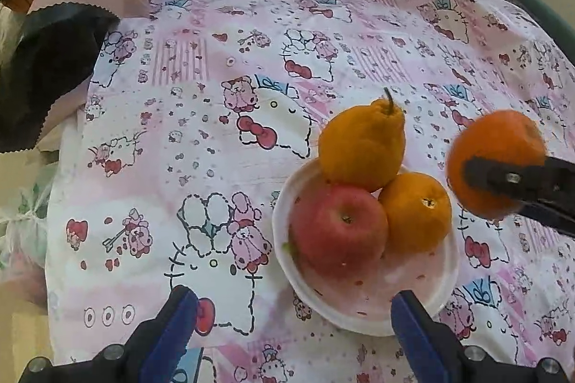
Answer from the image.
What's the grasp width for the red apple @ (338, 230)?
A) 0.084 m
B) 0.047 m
A
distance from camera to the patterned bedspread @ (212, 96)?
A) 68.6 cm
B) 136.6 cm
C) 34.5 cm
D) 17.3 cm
C
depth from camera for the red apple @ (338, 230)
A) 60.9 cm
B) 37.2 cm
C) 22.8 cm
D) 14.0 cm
C
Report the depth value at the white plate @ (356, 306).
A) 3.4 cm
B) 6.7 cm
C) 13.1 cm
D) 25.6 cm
D
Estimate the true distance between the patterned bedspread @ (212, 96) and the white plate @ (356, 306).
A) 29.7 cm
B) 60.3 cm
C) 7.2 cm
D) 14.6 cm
A
